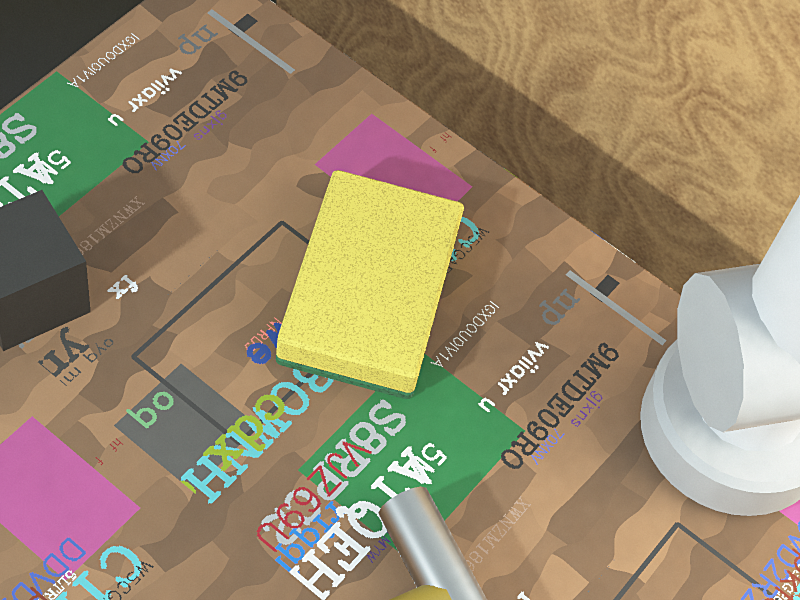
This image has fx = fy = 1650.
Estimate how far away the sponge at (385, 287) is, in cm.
84.8
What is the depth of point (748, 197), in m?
0.948
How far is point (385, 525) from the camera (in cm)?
79.5
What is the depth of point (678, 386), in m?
0.829
